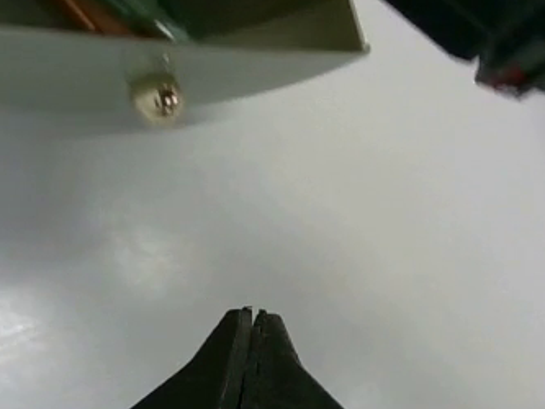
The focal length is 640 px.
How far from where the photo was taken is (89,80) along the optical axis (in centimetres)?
26.3

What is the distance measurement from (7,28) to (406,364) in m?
0.333

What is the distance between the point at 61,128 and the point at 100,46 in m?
0.093

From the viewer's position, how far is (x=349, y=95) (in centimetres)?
46.5

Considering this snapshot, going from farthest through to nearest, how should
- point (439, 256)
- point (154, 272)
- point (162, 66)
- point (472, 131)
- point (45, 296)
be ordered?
1. point (472, 131)
2. point (439, 256)
3. point (154, 272)
4. point (45, 296)
5. point (162, 66)

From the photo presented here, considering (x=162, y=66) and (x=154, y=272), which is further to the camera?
(x=154, y=272)

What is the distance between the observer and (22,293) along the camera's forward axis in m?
0.279

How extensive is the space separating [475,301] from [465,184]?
0.100 m

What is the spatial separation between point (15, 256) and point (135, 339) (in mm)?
68

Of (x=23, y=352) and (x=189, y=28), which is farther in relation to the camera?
(x=189, y=28)

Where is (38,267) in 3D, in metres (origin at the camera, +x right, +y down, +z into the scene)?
(-0.105, 0.028, 0.287)

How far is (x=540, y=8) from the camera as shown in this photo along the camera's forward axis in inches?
7.70

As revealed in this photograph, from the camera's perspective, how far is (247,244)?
369mm

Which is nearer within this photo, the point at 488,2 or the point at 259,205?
the point at 488,2

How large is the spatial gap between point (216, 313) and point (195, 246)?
0.124ft

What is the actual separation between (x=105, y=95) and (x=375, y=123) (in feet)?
0.796

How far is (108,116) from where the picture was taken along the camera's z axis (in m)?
0.331

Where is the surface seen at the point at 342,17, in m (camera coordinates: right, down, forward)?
(0.035, -0.093, 0.327)

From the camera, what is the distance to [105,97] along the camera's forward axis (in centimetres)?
29.0

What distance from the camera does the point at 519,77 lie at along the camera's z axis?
220 millimetres

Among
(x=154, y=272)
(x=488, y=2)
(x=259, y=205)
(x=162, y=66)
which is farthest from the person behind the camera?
(x=259, y=205)

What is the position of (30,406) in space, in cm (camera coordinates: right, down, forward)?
(-10.3, 8.6, 26.8)

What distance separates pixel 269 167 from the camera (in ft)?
1.297
